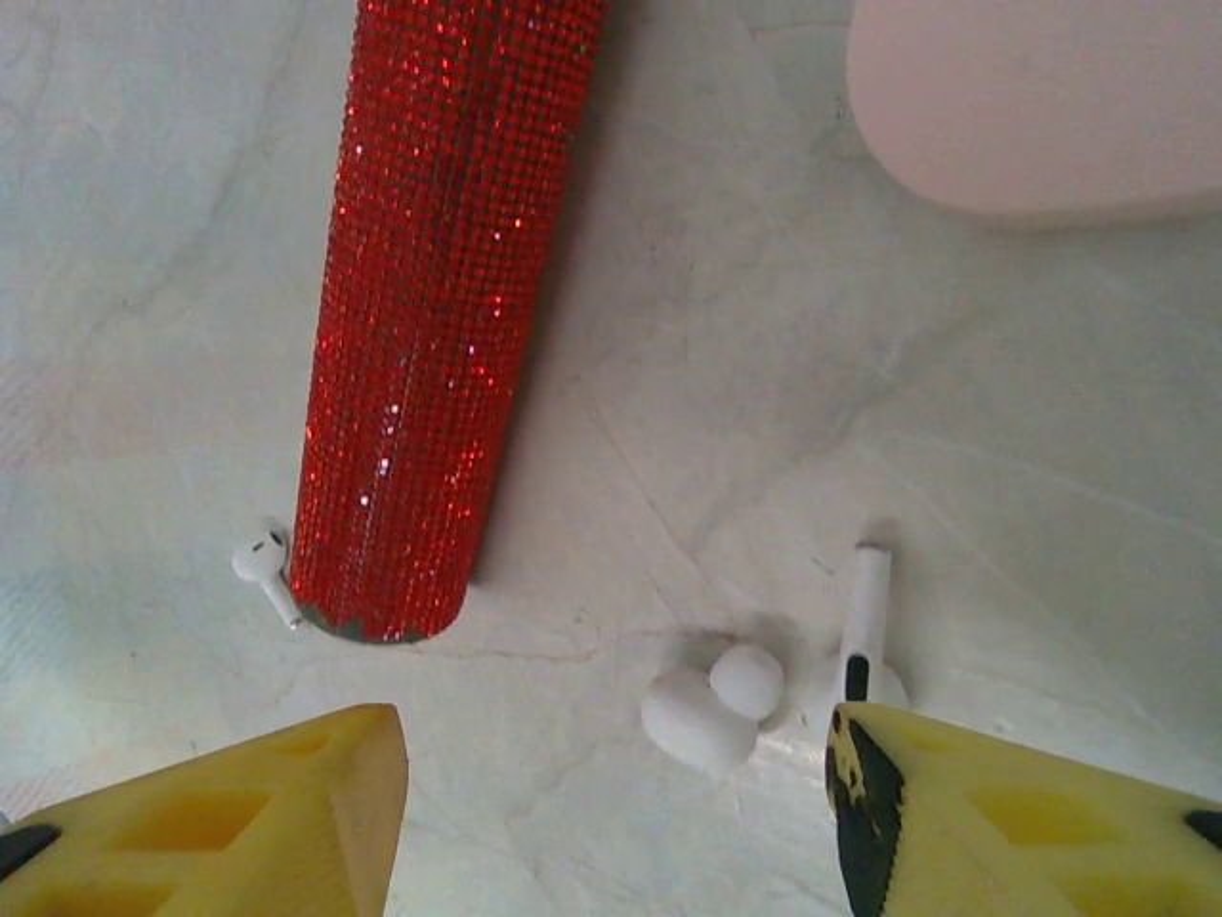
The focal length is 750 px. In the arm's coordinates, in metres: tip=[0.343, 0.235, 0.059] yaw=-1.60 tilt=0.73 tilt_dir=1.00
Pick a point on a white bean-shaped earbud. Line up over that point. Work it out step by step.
White bean-shaped earbud: at (718, 703)
Where the gripper would land: (777, 640)
Offset right in the image ≈ -0.008 m
Offset up in the image ≈ -0.010 m
Image right, in the arm's axes = (cos(yaw), sin(yaw)) = (cos(-1.60), sin(-1.60)) = (-0.029, -1.000)
Image up, in the arm's axes = (-sin(yaw), cos(yaw)) = (1.000, -0.029)
Move = offset right × image right + offset up × image up = -0.008 × (-0.029, -1.000) + (-0.010) × (1.000, -0.029) = (-0.010, 0.008) m
New position = tip + move = (0.343, 0.235) + (-0.010, 0.008) = (0.333, 0.243) m
Distance to move = √((-0.010)² + 0.008²) = 0.013 m
Lined up to begin with (within 0.02 m)? 0.013 < 0.02, so yes
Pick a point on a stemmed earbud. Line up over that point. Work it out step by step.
Stemmed earbud: at (862, 640)
Where the gripper would land: (777, 640)
Offset right in the image ≈ 0.016 m
Offset up in the image ≈ 0.004 m
Image right, in the arm's axes = (cos(yaw), sin(yaw)) = (cos(-1.60), sin(-1.60)) = (-0.029, -1.000)
Image up, in the arm's axes = (-sin(yaw), cos(yaw)) = (1.000, -0.029)
Move = offset right × image right + offset up × image up = 0.016 × (-0.029, -1.000) + 0.004 × (1.000, -0.029) = (0.004, -0.016) m
New position = tip + move = (0.343, 0.235) + (0.004, -0.016) = (0.347, 0.219) m
Distance to move = √(0.004² + (-0.016)²) = 0.016 m
Lined up to begin with (within 0.02 m)? 0.016 < 0.02, so yes
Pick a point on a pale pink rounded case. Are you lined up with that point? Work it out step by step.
Pale pink rounded case: at (1032, 96)
Where the gripper would land: (777, 640)
Offset right in the image ≈ 0.040 m
Offset up in the image ≈ 0.073 m
Image right, in the arm's axes = (cos(yaw), sin(yaw)) = (cos(-1.60), sin(-1.60)) = (-0.029, -1.000)
Image up, in the arm's axes = (-sin(yaw), cos(yaw)) = (1.000, -0.029)
Move = offset right × image right + offset up × image up = 0.040 × (-0.029, -1.000) + 0.073 × (1.000, -0.029) = (0.072, -0.042) m
New position = tip + move = (0.343, 0.235) + (0.072, -0.042) = (0.415, 0.193) m
Distance to move = √(0.072² + (-0.042)²) = 0.083 m
Lined up (within 0.02 m)? 0.083 ≥ 0.02, so no
